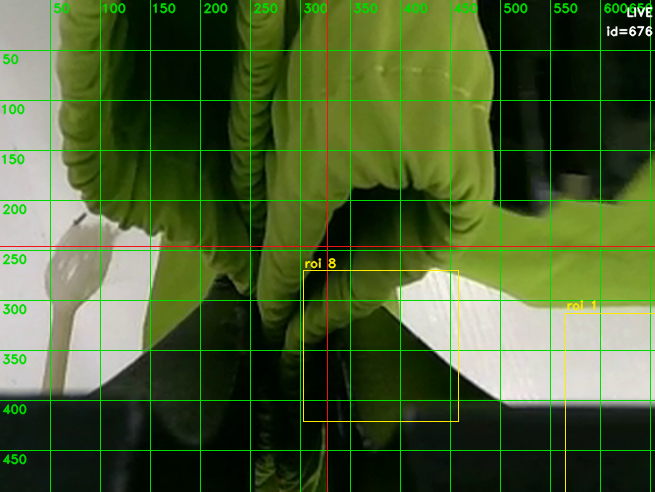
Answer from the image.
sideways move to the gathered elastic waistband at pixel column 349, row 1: Right 0.007 metres.
